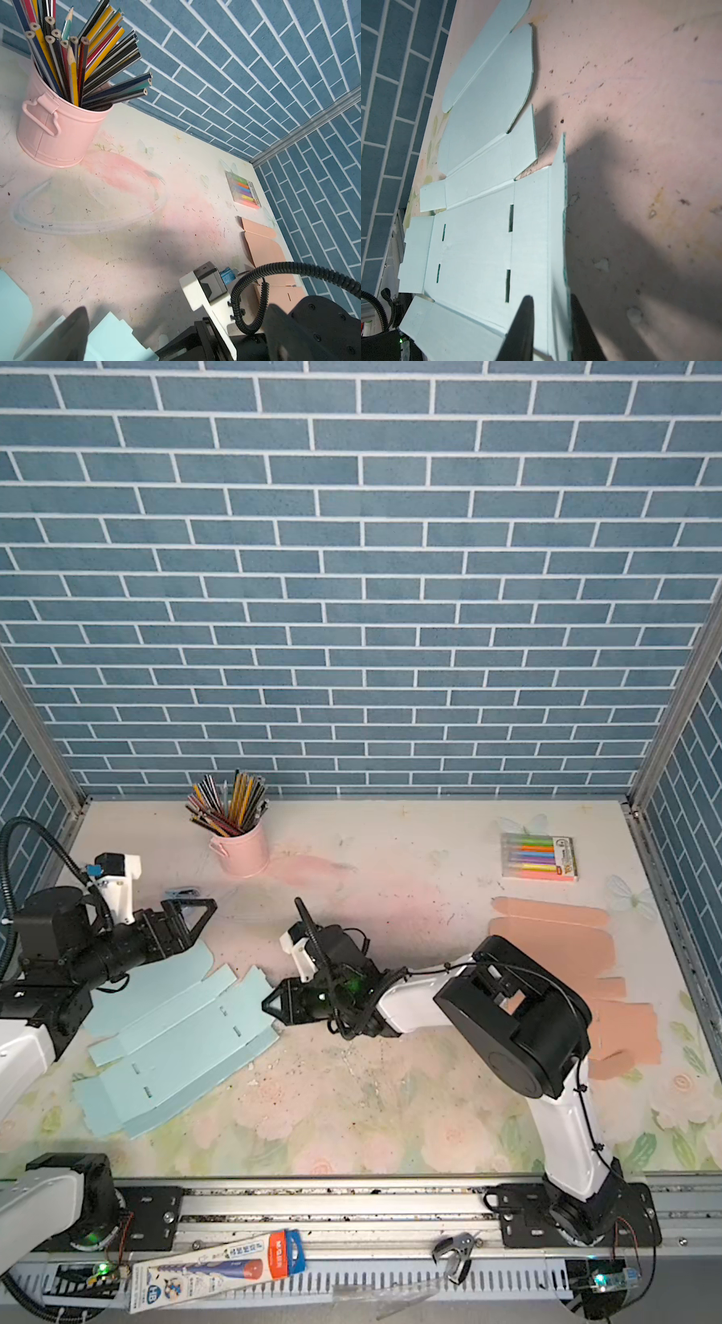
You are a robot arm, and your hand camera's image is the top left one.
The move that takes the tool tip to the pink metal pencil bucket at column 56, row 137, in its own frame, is 14.8 centimetres left, 3.5 centimetres up and 20.5 centimetres forward.
